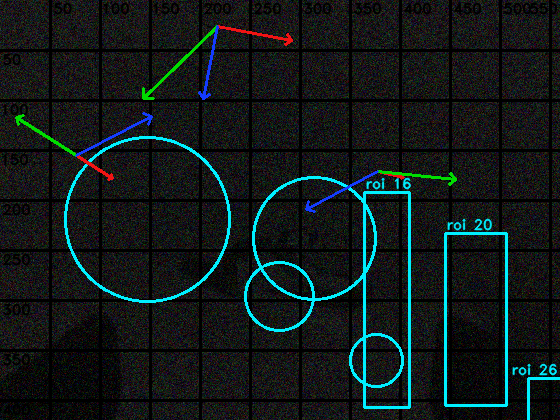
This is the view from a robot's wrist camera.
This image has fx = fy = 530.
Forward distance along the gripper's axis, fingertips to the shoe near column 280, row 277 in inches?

roughly 11.0 inches

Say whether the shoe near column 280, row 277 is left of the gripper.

no

